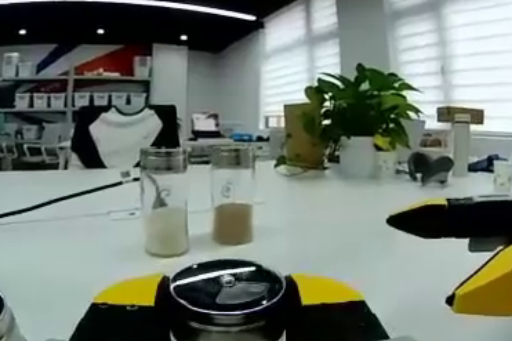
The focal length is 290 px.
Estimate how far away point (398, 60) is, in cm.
225.8
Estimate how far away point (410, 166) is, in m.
0.768
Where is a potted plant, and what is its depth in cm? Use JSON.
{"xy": [363, 106], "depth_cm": 80.2}
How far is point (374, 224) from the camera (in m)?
0.415
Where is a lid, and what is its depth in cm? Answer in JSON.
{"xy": [215, 293], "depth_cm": 9.4}
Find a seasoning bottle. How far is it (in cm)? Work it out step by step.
Position in the image: (163, 166)
Edge pixels: (141, 202), (187, 201)
Size in the image = sqrt((187 - 141)^2 + (202 - 201)^2) = 46 px
Actual size: about 5.1 cm
Depth = focal length * actual size / size in the image = 290 * 5.1 / 46 = 32.2 cm
